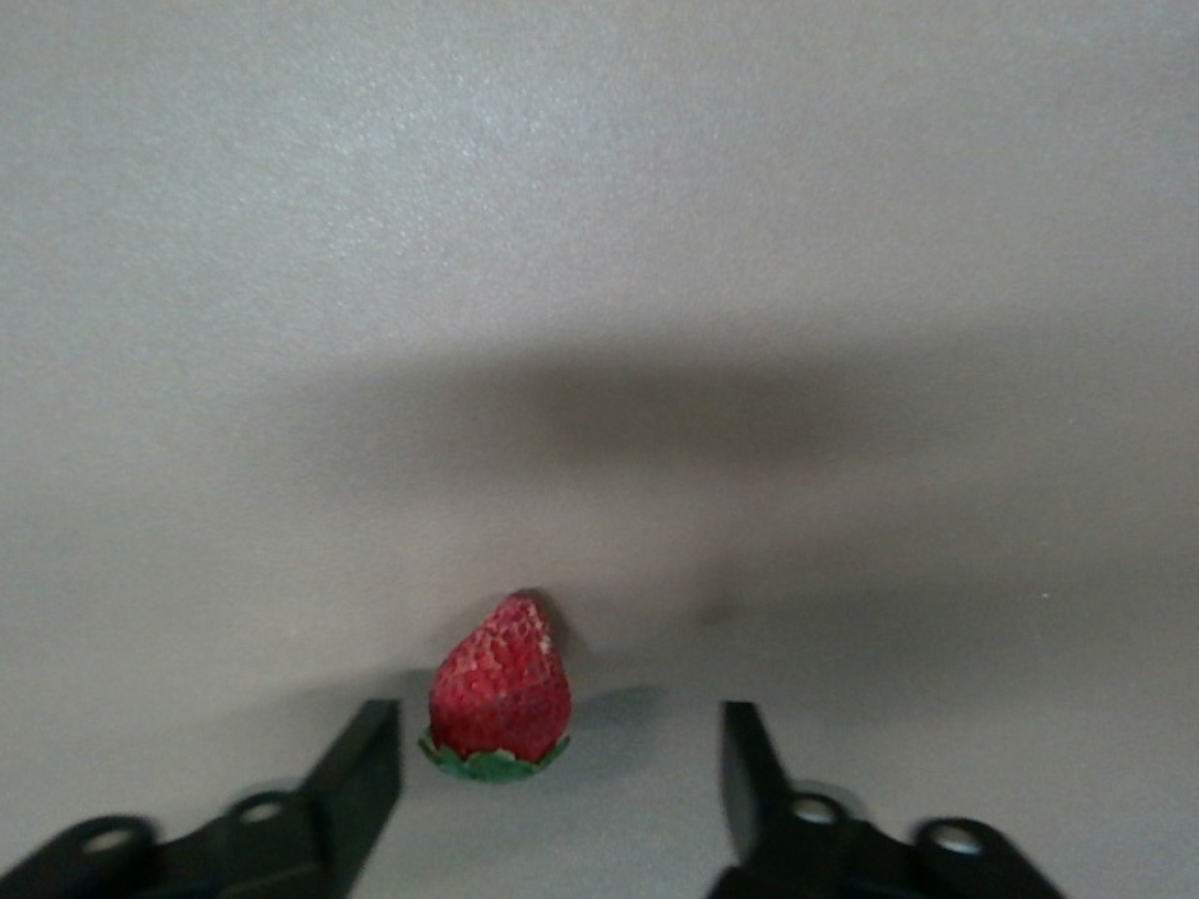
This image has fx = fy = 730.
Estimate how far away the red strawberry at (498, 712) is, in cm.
14.5
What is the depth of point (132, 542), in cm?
15.4
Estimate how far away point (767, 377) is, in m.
0.151
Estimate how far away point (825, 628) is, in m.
0.164
